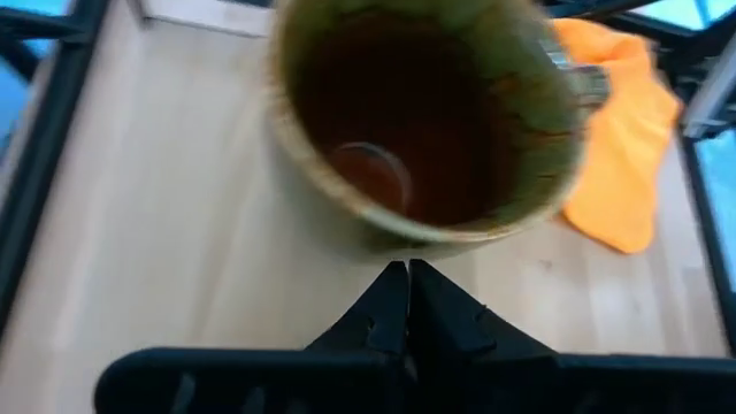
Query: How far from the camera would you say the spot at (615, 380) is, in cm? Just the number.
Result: 3.4
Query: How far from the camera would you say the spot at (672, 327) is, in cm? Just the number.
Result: 42.6
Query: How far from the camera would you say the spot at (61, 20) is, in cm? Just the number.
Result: 31.3
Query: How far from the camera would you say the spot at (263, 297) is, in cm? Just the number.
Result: 18.8
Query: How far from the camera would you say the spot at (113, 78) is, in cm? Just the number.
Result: 34.3
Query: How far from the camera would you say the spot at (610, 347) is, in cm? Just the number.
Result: 39.8
